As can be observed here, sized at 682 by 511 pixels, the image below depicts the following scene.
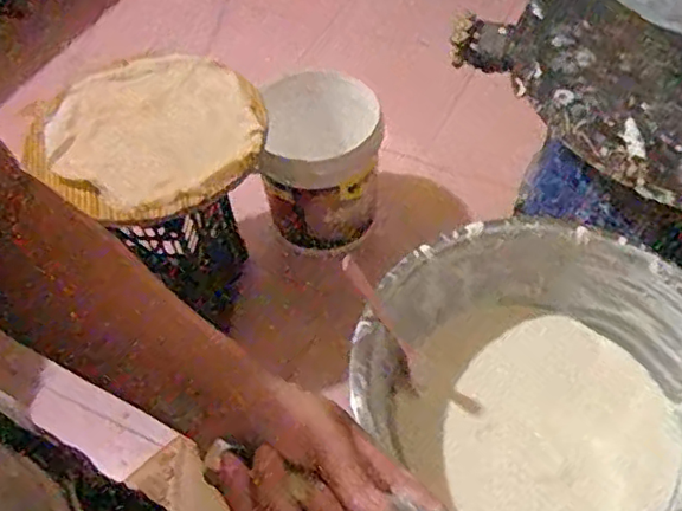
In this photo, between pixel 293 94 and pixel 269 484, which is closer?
pixel 269 484

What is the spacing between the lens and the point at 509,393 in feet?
2.838

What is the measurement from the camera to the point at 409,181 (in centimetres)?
190.6

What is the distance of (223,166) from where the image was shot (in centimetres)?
128.4

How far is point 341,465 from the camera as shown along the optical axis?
1.131ft

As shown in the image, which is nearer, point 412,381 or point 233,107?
point 412,381

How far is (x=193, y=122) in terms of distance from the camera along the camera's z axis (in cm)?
136.3

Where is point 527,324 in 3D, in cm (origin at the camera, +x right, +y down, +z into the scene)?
(24.6, 9.1, 91.6)

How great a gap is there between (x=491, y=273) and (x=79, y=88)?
951 mm

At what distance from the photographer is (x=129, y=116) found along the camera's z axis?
135.5cm

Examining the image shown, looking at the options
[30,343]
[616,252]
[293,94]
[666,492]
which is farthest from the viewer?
[293,94]

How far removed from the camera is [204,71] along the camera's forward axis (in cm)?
140.9

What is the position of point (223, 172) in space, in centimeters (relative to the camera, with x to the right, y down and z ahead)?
(-21.8, -15.4, 128.3)

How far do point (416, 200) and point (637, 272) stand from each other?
1.086m

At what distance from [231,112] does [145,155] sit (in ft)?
0.607

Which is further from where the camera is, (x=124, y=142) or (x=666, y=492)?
(x=124, y=142)

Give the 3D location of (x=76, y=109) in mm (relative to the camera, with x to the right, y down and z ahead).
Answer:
(-517, -286, 1357)

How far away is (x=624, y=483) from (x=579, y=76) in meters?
0.504

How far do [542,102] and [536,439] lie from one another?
0.433 m

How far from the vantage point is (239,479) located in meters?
0.358

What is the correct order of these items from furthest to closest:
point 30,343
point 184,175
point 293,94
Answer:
1. point 293,94
2. point 184,175
3. point 30,343

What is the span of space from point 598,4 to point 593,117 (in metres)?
0.245

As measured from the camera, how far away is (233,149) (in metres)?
1.292
